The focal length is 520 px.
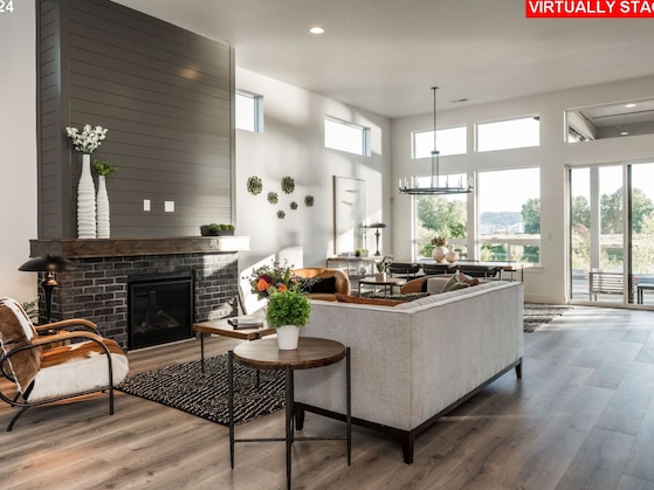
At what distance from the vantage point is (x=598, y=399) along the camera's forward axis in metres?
3.72

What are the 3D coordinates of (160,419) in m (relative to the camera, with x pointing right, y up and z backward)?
(-1.10, -1.15, -3.46)

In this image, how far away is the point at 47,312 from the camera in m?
4.46

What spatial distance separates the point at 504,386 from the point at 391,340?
5.73ft

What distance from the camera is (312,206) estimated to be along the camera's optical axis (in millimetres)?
8295

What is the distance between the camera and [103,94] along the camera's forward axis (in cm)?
516

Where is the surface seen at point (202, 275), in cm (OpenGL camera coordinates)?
(-144, -35, -608)

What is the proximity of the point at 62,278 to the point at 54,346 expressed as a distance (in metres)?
0.64

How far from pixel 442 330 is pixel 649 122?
682 centimetres

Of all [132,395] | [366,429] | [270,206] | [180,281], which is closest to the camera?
[366,429]

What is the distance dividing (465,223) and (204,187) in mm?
5277

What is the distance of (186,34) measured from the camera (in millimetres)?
5936

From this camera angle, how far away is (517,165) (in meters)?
8.99

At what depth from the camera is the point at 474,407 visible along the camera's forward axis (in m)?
3.58

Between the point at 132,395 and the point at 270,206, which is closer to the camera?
the point at 132,395

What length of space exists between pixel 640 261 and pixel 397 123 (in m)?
4.98

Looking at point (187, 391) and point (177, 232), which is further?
point (177, 232)

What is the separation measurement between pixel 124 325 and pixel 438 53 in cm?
490

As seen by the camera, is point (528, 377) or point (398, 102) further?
point (398, 102)

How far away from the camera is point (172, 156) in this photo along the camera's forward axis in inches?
229

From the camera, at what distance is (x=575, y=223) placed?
8.58 metres

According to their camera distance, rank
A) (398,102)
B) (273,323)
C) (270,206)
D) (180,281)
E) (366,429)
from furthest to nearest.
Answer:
(398,102) → (270,206) → (180,281) → (366,429) → (273,323)

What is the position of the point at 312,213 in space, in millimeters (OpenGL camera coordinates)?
(-222, 504, -8302)
